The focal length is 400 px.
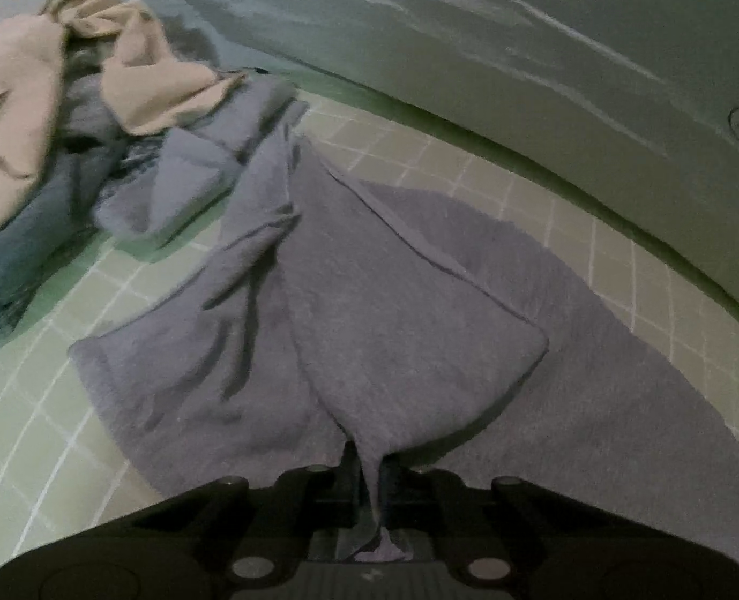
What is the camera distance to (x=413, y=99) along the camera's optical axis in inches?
13.31

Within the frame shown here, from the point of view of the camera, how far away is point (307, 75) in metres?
0.385

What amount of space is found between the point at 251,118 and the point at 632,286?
0.321m

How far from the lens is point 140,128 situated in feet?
0.892

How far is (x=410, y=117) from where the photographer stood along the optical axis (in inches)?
14.32

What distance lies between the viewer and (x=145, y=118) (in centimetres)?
27.2

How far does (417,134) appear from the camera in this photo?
346mm

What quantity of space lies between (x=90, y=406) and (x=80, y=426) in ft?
0.043

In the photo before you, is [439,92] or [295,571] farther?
[439,92]

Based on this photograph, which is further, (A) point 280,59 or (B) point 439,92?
(A) point 280,59

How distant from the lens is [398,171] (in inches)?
12.05

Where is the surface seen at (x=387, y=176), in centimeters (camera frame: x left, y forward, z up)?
(-1.4, 30.1, 9.6)

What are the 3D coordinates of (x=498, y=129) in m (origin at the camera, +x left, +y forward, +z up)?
(-0.109, 0.312, 0.150)

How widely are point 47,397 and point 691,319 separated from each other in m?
0.458

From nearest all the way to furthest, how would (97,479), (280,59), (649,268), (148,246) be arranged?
1. (97,479)
2. (148,246)
3. (649,268)
4. (280,59)

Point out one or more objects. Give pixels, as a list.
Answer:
- grey garment (371, 316)
- green checked mat (23, 449)

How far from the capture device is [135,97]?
262 millimetres

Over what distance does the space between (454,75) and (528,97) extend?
64 mm
